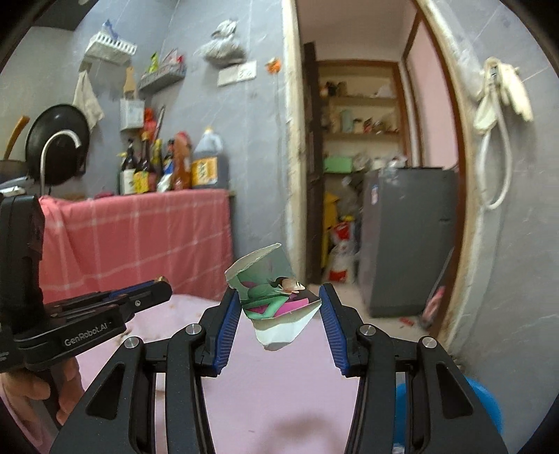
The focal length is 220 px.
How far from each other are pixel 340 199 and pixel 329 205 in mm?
130

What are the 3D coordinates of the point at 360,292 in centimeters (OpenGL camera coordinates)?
(59.2, -42.5, -142.2)

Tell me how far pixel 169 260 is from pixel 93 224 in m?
0.237

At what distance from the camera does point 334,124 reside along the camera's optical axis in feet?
5.791

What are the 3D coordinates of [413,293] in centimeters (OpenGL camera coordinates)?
(77.0, -34.3, -100.6)

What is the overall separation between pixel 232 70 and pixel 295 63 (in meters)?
0.261

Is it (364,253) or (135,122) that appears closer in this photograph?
(135,122)

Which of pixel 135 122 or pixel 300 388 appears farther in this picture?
pixel 135 122

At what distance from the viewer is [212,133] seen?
72.8 cm

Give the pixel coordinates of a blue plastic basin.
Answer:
[489, 401]

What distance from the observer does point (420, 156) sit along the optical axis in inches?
56.43

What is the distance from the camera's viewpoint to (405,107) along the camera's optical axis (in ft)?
4.765

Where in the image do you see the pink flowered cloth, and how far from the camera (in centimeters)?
(279, 394), 20.4 centimeters

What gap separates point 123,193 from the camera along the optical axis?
0.704 meters

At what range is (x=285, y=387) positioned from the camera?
216mm

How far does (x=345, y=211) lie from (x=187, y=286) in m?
1.399

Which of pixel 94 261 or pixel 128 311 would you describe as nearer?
pixel 128 311

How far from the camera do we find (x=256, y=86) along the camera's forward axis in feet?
2.241

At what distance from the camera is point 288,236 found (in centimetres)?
77.6
